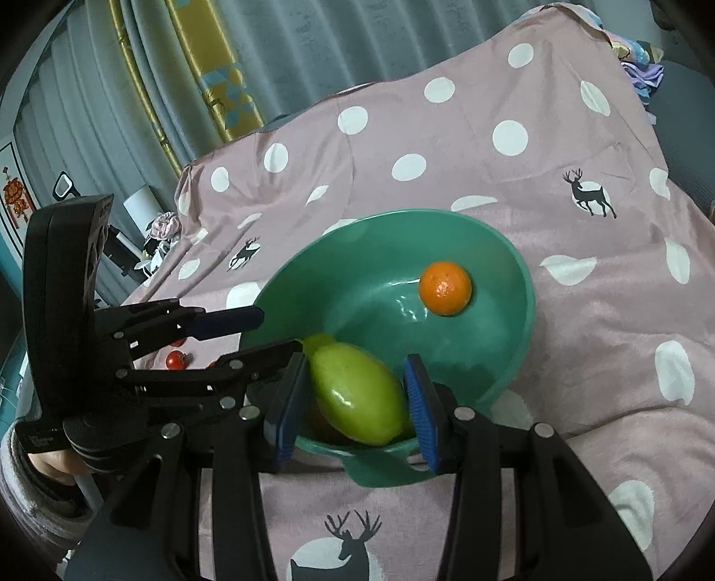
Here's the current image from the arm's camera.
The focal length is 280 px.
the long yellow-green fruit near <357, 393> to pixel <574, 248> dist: 29 cm.
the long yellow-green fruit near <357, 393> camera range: 10 cm.
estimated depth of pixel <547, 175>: 33 cm.
